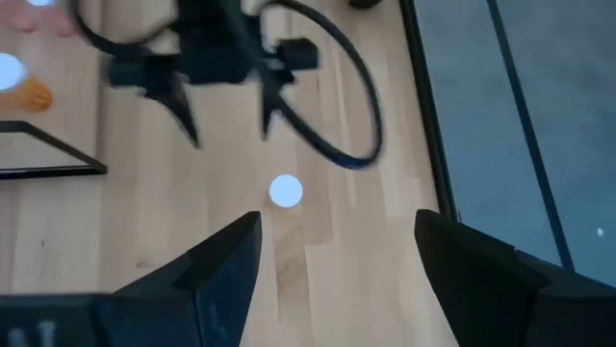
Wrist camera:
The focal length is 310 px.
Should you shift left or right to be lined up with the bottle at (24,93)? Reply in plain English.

Looks like left.

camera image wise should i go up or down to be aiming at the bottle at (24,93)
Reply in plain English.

The gripper should go up.

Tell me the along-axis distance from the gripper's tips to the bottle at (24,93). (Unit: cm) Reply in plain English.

Around 27.1 centimeters forward.

